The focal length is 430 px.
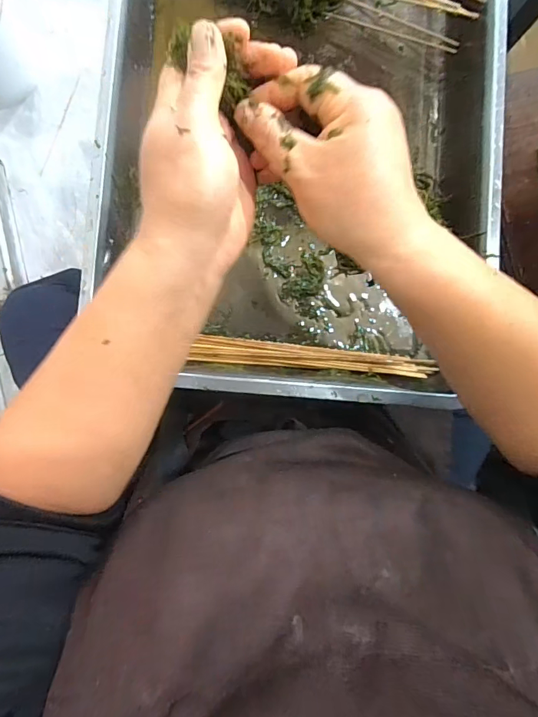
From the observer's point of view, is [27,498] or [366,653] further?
[27,498]

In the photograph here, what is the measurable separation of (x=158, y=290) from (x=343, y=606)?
194 mm

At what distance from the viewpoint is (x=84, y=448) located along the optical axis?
0.850ft

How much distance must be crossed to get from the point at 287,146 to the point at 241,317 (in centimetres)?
23.5

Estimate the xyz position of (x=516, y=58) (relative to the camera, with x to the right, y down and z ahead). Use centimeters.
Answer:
(50.5, -62.6, 90.4)

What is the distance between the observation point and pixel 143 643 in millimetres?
200

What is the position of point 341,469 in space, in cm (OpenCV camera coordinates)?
(4.9, 7.7, 31.5)

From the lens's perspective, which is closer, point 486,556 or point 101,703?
point 101,703

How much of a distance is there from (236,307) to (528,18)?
1.958ft

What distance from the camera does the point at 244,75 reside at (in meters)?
0.256

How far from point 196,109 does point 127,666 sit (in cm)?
27.2

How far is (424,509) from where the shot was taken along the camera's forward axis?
0.909 ft

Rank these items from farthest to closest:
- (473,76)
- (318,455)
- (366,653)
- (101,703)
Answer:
(473,76) > (318,455) > (366,653) > (101,703)

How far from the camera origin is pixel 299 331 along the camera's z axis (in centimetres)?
46.6

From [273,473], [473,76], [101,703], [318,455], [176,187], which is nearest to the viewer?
[101,703]

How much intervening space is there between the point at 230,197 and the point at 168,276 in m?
0.057

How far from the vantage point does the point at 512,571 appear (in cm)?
23.6

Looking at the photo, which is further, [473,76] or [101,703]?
[473,76]

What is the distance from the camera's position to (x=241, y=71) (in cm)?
25.4

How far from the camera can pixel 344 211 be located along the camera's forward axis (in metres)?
0.247

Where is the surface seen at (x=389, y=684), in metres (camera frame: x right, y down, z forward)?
(0.044, 0.123, 0.175)

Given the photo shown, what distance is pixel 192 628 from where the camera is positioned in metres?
0.213

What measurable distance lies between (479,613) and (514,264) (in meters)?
0.694
